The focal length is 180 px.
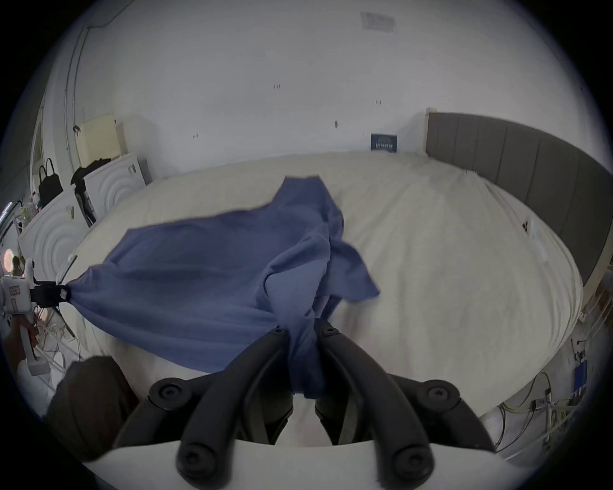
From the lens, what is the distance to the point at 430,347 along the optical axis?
0.445ft

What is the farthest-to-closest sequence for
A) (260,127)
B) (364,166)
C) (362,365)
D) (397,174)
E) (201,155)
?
(201,155) > (260,127) > (364,166) > (397,174) > (362,365)

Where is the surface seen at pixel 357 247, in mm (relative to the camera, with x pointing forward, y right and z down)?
(264, 76, 2)

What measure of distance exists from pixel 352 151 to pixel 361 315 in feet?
3.38

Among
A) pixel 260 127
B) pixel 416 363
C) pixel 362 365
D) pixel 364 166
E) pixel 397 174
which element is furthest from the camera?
pixel 260 127

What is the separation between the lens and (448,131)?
24.11 inches

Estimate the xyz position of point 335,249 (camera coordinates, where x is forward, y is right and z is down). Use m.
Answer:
(0.222, 0.036, 0.005)

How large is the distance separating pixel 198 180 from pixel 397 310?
3.023ft

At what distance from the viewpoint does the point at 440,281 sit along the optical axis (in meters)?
0.19

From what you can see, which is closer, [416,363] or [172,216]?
[416,363]

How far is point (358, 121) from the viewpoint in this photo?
3.024ft

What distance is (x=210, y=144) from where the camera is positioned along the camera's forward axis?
104.3cm

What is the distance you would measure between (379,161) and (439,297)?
2.173ft

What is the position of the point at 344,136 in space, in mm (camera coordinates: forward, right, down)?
(991, 241, -682)

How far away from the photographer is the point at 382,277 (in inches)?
8.53

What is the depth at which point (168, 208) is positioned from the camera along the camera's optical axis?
49.0 cm

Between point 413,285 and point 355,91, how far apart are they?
116.0 cm

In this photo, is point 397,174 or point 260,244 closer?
point 260,244

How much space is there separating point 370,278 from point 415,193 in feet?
1.06

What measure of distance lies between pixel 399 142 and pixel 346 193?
93.1 cm

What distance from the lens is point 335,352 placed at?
0.241ft

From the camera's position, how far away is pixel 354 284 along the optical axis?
19.4cm

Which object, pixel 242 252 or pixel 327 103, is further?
pixel 327 103
